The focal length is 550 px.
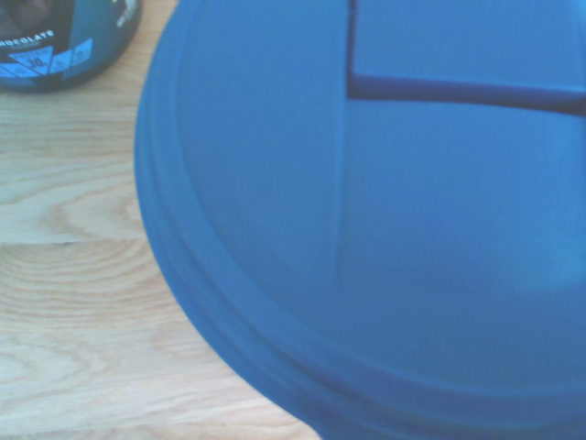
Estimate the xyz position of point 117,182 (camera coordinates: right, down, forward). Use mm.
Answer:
(-106, -19, 334)

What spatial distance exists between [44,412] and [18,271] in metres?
0.08

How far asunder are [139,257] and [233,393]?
0.306 feet

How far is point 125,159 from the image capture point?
341mm

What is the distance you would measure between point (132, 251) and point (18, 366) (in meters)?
0.08

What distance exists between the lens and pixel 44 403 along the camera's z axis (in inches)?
11.34

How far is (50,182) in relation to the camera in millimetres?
334

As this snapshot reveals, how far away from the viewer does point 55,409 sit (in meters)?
0.29

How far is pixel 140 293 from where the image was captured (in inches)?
12.20

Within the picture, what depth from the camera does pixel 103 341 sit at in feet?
0.98

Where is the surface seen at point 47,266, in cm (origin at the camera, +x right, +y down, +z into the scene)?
(-13.9, 2.9, 31.5)

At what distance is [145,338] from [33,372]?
0.06 meters

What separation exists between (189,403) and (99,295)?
7.8 cm

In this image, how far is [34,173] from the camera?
1.103ft

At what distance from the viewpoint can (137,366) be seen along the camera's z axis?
0.970 feet

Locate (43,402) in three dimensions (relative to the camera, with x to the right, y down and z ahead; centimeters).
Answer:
(-12.9, 9.7, 28.8)

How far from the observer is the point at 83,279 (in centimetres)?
31.3

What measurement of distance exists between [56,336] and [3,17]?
0.551 ft
